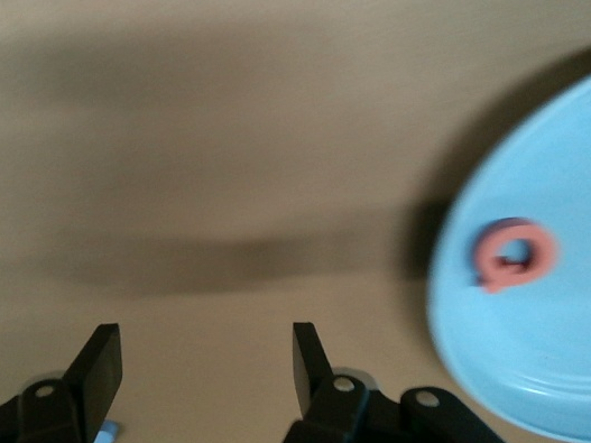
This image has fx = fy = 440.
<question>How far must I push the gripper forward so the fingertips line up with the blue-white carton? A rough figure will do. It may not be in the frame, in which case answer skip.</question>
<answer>skip</answer>
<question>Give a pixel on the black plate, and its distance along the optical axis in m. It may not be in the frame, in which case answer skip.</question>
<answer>skip</answer>
